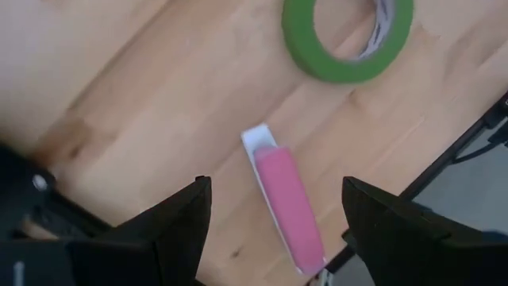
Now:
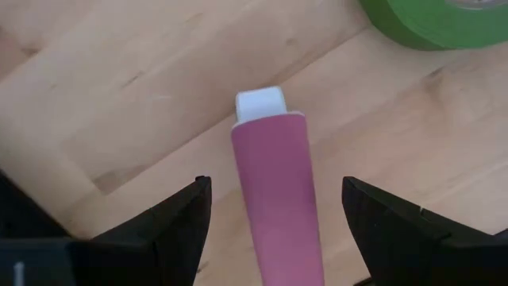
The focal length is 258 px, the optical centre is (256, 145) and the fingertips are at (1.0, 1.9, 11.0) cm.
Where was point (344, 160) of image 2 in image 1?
[315, 156]
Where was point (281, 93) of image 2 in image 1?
[267, 127]
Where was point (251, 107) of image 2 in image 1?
[252, 139]
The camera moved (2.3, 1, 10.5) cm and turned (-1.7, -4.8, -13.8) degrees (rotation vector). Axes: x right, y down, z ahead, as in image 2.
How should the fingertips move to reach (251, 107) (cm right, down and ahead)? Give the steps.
In image 1: (252, 139)
Lens distortion: small
Without the rotation = (252, 139) rotated by (1.7, 4.8, 13.8) degrees = (276, 133)
Disparity in y = 133 − 107 = 26 px
Pixels from centre = 133 − 145 = -12 px
Depth = (focal length × move down − pixels from centre × move ahead) / disparity = (258 × 1 − (-12) × 10.5) / 26 = (258 − (-126)) / 26 = 384 / 26 = 14.8 cm
Right of the camera = (x − centre x) × depth / focal length = (251 − 256) × 14.8 / 258 = -0.3 cm
Down from the camera = (y − centre y) × depth / focal length = (107 − 145) × 14.8 / 258 = -2.2 cm
From the fingertips = (right, down, depth) − fingertips = (-0.3, -2.2, 14.8) − (1.0, 1.9, 11.0) = (-1.3, -4.1, 3.8) cm
If I closed now, would that point be between the fingertips? no
